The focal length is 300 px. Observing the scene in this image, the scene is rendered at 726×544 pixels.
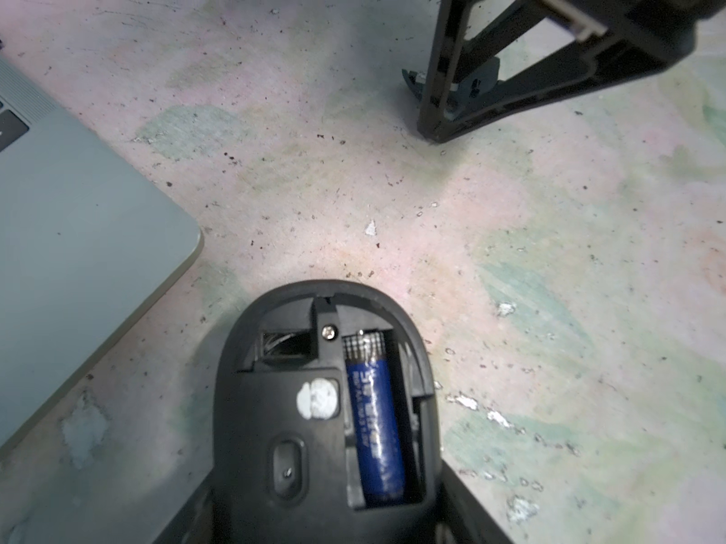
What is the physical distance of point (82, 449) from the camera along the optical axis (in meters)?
0.084

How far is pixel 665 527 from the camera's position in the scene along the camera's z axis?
10.8cm

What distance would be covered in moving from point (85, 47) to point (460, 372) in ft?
0.722

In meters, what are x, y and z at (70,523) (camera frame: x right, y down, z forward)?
(-0.088, 0.070, 0.077)

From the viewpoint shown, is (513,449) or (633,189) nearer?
(513,449)

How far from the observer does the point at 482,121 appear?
5.05 inches

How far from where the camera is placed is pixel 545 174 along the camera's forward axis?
0.154 metres

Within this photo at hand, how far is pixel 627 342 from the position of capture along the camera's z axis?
0.426 ft

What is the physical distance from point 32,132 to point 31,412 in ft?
0.354

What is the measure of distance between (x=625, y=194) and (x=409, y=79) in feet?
0.368

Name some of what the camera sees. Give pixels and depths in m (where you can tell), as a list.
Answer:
- blue battery (375, 424)
- silver-grey laptop (21, 259): 0.098 m
- black mouse (282, 414)

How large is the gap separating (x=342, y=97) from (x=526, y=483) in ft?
0.544

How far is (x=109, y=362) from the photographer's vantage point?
94 mm

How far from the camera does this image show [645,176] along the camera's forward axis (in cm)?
16.2

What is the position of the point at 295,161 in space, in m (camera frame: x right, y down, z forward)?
(-0.031, -0.045, 0.135)

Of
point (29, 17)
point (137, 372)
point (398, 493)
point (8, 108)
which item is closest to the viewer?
point (398, 493)

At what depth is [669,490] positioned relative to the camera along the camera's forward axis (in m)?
0.112

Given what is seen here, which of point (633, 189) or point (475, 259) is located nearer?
point (475, 259)
